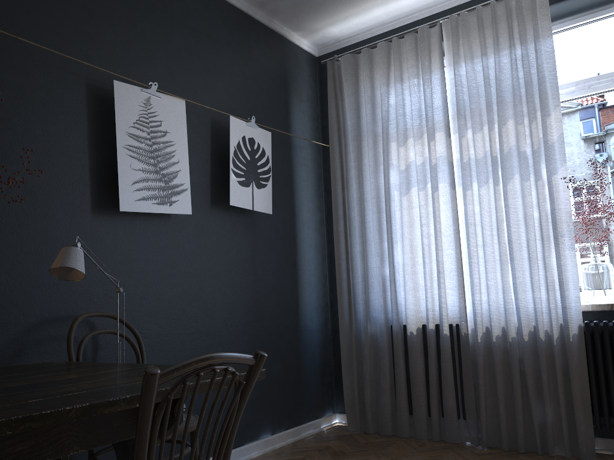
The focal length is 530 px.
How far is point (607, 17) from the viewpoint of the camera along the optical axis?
3.37m

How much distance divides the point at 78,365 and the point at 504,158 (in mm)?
2606

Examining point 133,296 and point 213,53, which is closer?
point 133,296

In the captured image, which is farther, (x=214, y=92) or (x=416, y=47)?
(x=416, y=47)

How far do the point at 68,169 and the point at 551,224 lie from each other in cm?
261

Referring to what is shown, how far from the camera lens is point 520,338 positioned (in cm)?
312

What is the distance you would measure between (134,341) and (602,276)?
8.60 ft

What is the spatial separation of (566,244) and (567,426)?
102 cm

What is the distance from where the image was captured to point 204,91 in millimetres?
3281

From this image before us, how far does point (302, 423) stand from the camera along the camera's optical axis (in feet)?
12.2

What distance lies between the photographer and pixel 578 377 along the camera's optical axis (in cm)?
294

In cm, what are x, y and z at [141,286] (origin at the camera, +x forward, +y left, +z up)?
(275, 86, -25)

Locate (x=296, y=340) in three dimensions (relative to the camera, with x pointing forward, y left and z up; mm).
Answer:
(3770, 74, -724)

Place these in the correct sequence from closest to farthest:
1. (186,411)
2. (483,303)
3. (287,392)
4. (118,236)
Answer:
(118,236)
(186,411)
(483,303)
(287,392)

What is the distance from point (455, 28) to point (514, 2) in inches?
14.8

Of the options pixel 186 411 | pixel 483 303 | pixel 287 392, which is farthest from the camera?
pixel 287 392

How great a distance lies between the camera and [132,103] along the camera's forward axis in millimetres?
2713

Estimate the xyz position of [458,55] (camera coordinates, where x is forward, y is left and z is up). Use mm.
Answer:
(3493, -995, 1204)

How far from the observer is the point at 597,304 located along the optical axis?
3046 mm

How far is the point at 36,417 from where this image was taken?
1017mm

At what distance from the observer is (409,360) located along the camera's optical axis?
355 centimetres

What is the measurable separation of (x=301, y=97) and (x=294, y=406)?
2315 millimetres

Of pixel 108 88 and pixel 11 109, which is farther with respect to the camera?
pixel 108 88
